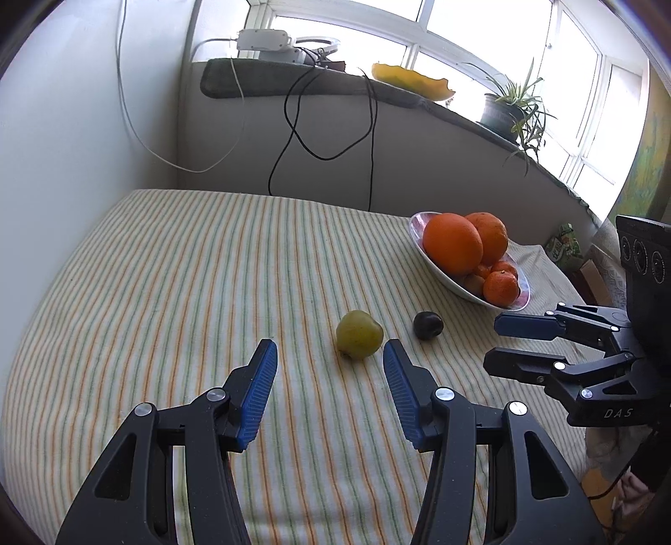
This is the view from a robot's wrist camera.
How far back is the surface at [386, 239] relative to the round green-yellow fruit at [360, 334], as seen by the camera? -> ~14.2 centimeters
